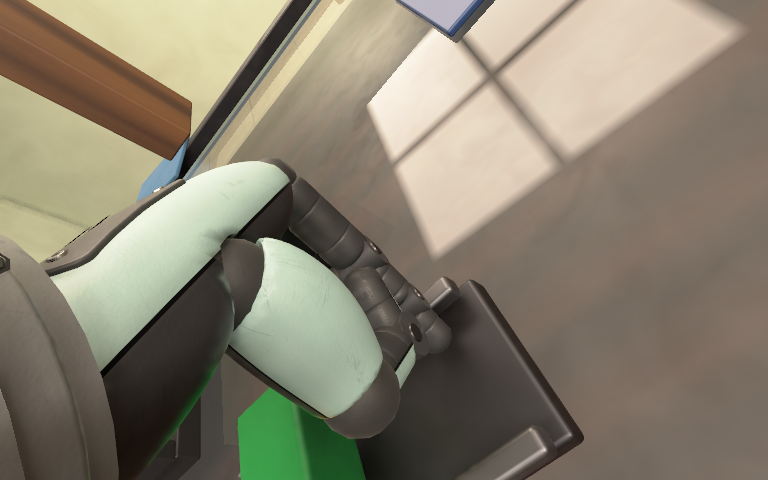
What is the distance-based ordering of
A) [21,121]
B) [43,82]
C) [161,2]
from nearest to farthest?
[43,82] < [161,2] < [21,121]

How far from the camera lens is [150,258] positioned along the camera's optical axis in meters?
0.063

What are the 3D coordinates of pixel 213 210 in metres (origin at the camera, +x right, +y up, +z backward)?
(-0.033, 0.006, -0.080)

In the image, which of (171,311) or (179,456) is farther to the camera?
(179,456)

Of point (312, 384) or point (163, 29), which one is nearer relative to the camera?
point (312, 384)

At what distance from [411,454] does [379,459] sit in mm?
14

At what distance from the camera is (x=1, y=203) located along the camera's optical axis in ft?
11.077

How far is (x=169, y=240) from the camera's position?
0.223 feet

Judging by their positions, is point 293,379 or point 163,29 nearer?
point 293,379

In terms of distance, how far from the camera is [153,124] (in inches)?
11.90

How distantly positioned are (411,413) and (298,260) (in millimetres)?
88

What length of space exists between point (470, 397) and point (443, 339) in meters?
0.019

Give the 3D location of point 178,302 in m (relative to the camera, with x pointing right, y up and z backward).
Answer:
(-0.030, -0.009, -0.062)

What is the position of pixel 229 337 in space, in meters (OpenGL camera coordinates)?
(-0.027, -0.017, -0.072)

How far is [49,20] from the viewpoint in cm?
28.5

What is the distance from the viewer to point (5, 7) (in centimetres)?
25.8

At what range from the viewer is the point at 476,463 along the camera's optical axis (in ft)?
0.373

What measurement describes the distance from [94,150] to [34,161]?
437mm

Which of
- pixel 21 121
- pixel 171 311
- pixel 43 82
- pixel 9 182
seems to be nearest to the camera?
pixel 171 311

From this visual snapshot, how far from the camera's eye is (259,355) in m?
0.077

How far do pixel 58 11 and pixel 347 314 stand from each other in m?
3.780

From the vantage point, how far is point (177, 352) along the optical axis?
59 millimetres

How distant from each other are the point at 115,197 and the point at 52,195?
452mm
